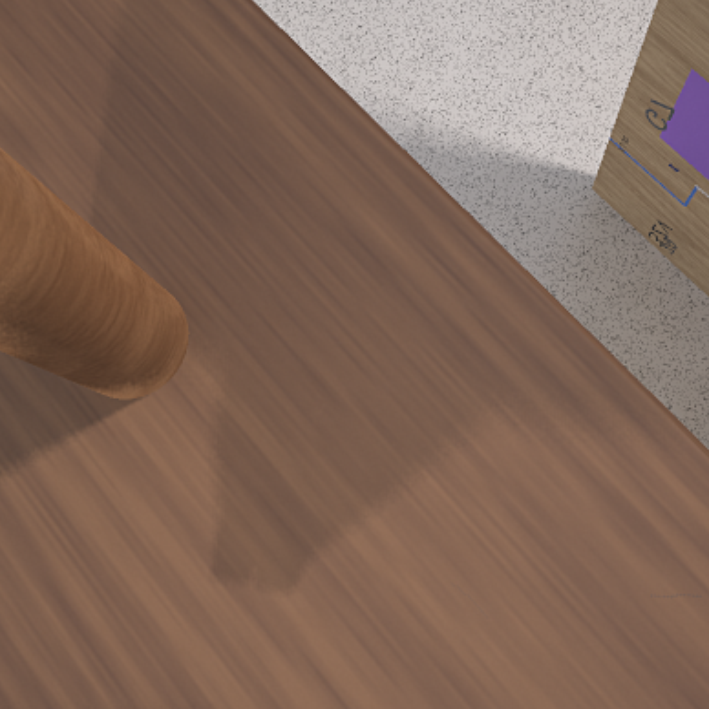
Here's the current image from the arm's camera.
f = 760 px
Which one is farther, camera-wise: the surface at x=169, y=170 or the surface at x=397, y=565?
the surface at x=169, y=170
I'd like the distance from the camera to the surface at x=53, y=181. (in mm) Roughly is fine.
214 millimetres
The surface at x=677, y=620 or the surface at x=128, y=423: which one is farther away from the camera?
the surface at x=128, y=423
